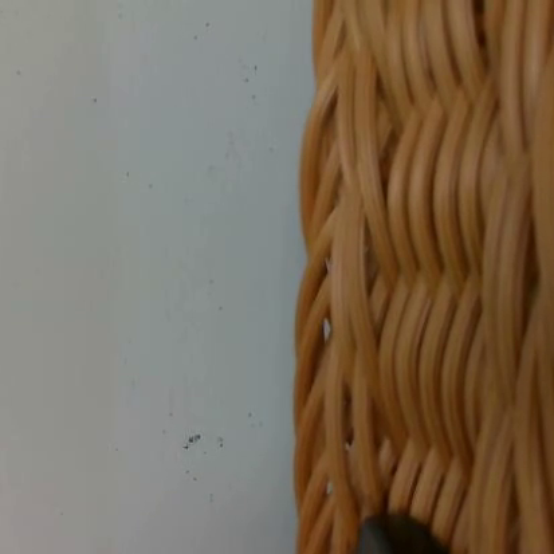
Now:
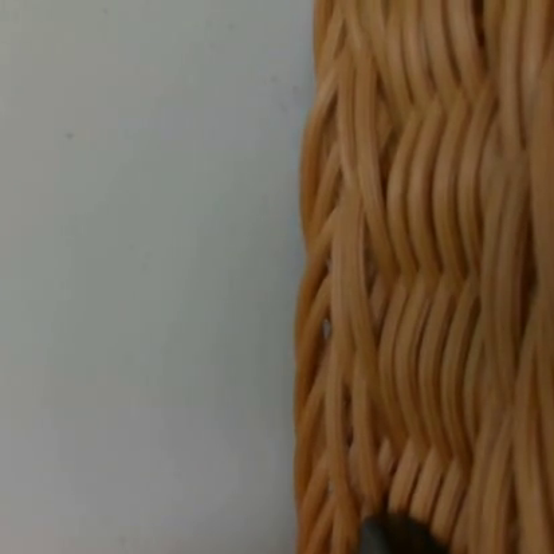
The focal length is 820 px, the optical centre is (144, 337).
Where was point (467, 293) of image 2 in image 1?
moved
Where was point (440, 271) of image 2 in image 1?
moved
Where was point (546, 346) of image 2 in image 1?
on the gripper
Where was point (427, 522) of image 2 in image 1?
on the gripper
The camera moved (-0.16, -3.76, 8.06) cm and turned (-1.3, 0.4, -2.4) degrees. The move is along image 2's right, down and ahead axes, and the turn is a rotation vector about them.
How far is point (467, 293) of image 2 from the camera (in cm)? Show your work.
In image 1: it moved, so can't triangulate
Depth by eye ≈ 10.9 cm
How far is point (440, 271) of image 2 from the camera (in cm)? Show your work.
In image 1: it moved, so can't triangulate
Depth by eye ≈ 11.4 cm
